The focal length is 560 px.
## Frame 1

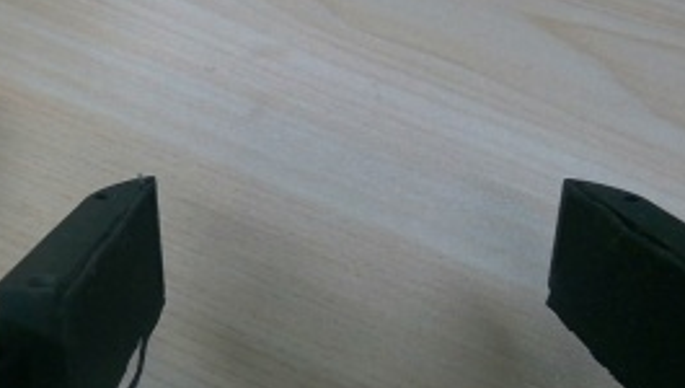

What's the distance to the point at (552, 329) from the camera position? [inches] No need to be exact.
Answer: around 5 inches
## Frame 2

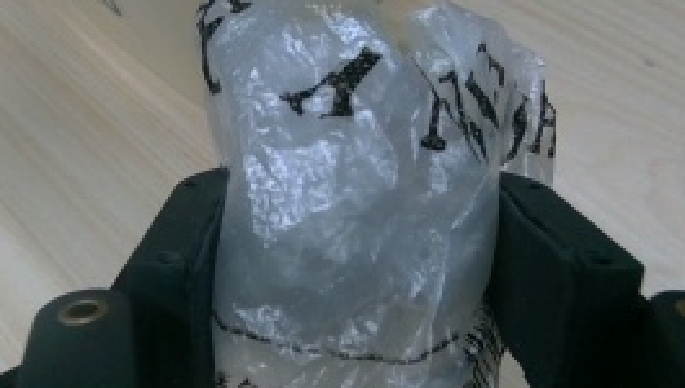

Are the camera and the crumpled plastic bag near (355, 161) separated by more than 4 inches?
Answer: no
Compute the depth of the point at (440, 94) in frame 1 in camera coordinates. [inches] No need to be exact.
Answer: around 5 inches
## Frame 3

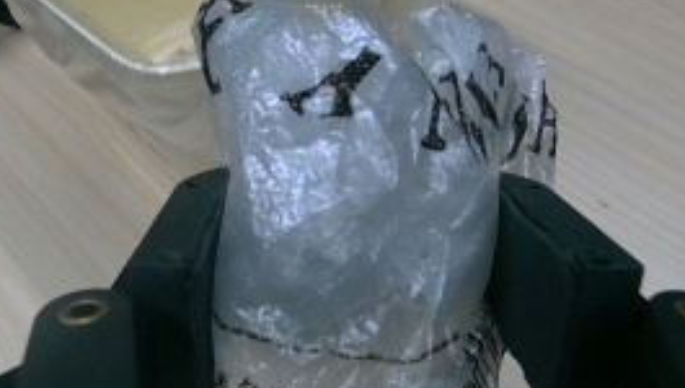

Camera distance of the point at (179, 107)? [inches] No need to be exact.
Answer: around 7 inches
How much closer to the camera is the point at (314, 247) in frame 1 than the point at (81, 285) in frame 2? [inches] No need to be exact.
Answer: 3 inches
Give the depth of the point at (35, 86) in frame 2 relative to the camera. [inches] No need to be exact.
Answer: around 10 inches
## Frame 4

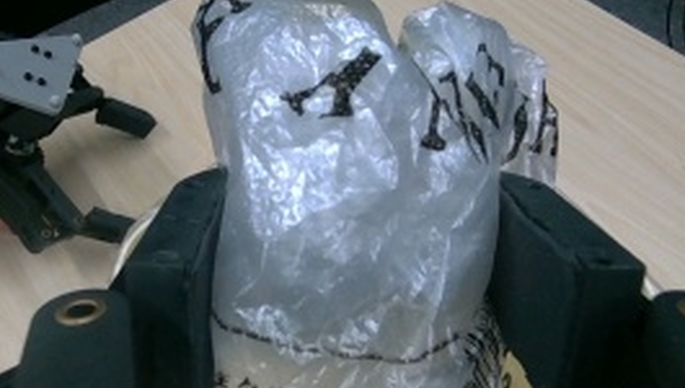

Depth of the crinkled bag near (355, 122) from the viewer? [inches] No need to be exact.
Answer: around 3 inches
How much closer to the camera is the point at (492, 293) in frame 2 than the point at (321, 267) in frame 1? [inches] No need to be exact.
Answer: 1 inch
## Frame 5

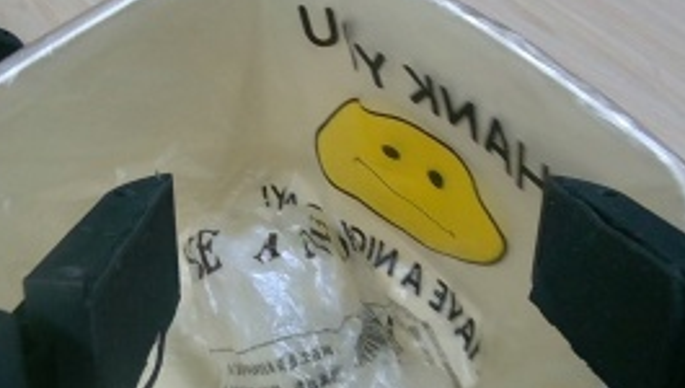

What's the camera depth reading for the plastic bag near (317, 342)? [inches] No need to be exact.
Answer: around 10 inches
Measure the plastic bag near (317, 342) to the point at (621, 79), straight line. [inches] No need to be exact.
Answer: around 9 inches
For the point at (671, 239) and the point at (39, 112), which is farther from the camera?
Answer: the point at (39, 112)
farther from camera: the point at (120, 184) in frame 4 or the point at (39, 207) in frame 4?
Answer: the point at (120, 184) in frame 4
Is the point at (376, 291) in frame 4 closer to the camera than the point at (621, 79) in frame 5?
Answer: yes
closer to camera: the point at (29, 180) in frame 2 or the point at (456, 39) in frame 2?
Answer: the point at (456, 39) in frame 2
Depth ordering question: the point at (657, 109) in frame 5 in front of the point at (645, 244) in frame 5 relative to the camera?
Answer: no
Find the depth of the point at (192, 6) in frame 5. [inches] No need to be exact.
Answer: around 7 inches
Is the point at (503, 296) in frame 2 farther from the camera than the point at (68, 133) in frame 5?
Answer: no
